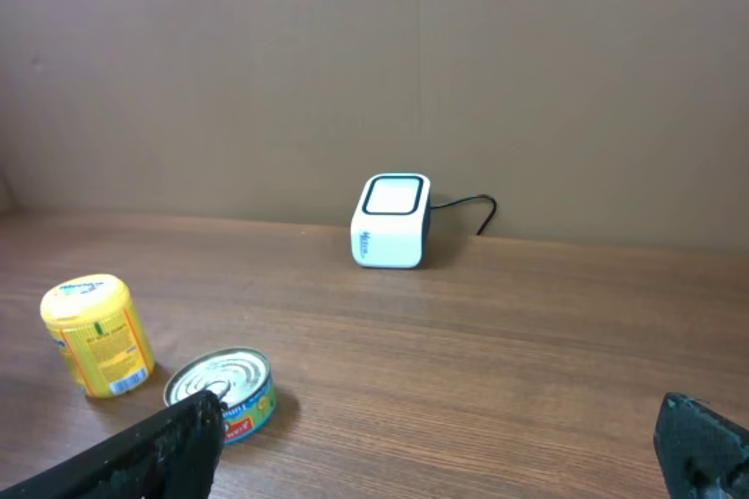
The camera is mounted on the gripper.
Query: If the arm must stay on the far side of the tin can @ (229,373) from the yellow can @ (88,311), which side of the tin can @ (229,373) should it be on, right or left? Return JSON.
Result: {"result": "right"}
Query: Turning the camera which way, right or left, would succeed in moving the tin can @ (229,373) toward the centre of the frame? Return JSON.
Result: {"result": "left"}
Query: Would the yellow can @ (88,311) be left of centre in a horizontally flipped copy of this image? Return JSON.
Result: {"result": "no"}
